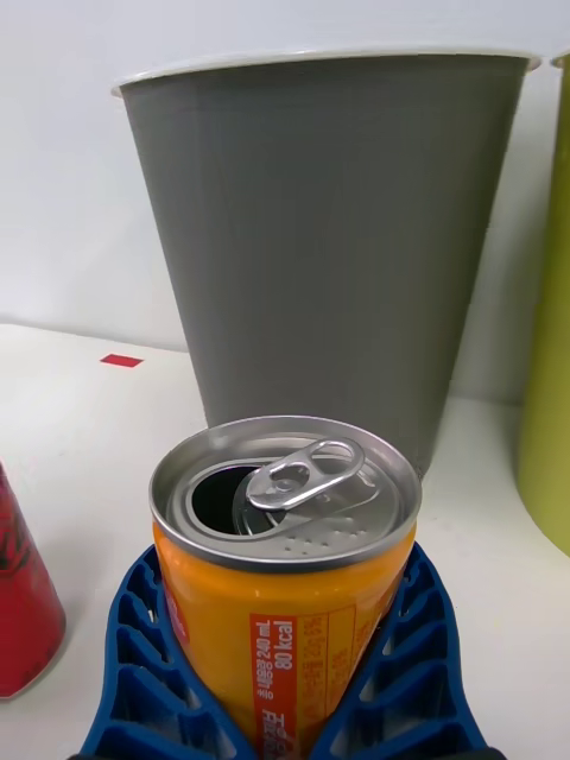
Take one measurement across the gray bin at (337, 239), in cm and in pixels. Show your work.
Actual size ≈ 16.6 cm
Edge pixels: (148, 190), (476, 264)
Size in the image = √((476 - 148)² + (264 - 190)²) = 336 px
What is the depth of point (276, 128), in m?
0.166
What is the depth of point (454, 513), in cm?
27.8
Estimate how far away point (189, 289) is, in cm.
23.5
